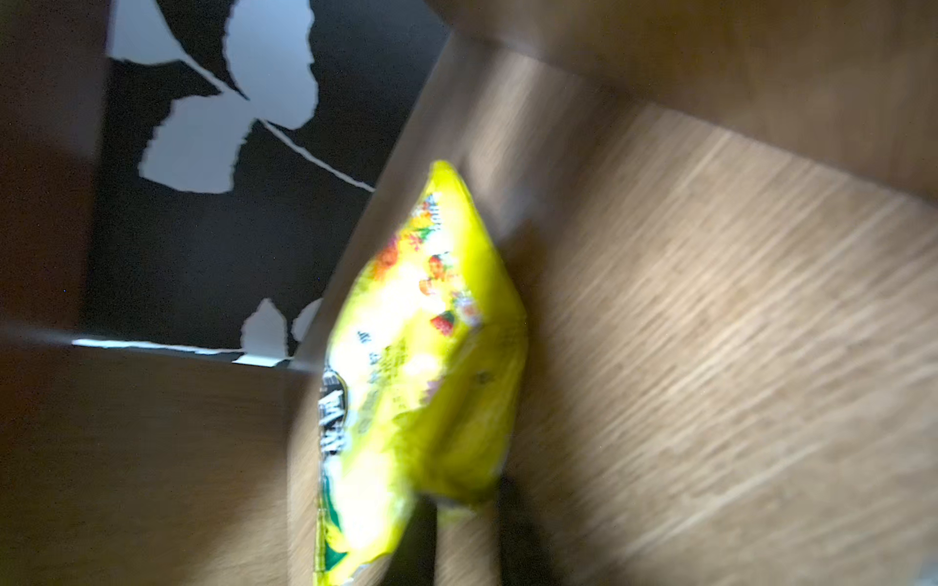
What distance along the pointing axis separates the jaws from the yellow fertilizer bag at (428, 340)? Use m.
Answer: 0.041 meters
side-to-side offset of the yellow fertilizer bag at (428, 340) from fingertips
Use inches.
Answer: left by 0.6 inches
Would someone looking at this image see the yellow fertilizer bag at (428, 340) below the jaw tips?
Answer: no
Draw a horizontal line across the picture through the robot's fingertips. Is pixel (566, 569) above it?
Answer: no
